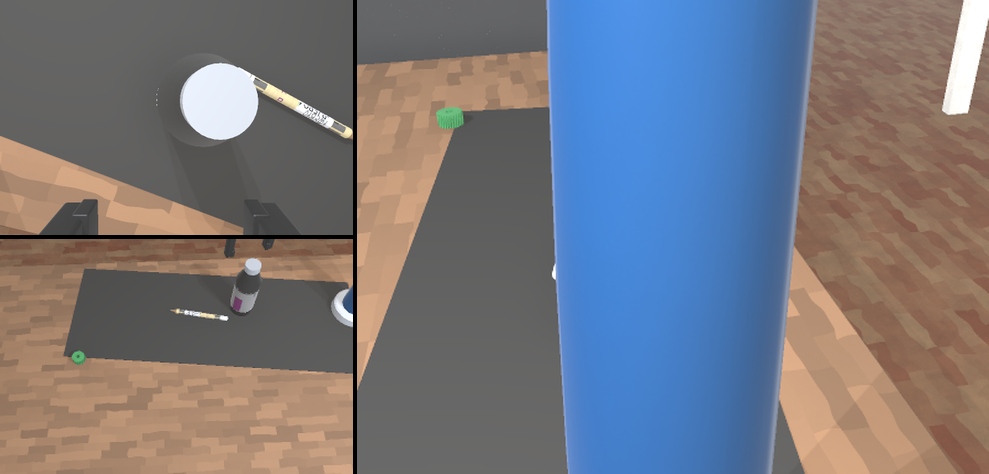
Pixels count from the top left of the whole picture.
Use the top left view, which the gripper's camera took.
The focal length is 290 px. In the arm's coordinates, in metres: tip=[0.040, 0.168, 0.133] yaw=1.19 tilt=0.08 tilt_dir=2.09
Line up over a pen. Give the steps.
Pen: pixel (303, 108)
Where the gripper would land: (164, 163)
Error right in the image ≈ 0.117 m
Error up in the image ≈ 0.048 m
Image right, in the arm's axes = (cos(yaw), sin(yaw)) = (cos(1.19), sin(1.19)) = (0.372, 0.928)
Image up, in the arm's axes = (-sin(yaw), cos(yaw)) = (-0.928, 0.372)
Move = error right × image right + error up × image up = 0.117 × (0.372, 0.928) + 0.048 × (-0.928, 0.372) = (-0.001, 0.126) m
New position = tip + move = (0.040, 0.168) + (-0.001, 0.126) = (0.039, 0.294) m
Distance to move = √((-0.001)² + 0.126²) = 0.126 m
Lined up to begin with (within 0.02 m)? 0.126 ≥ 0.02, so no
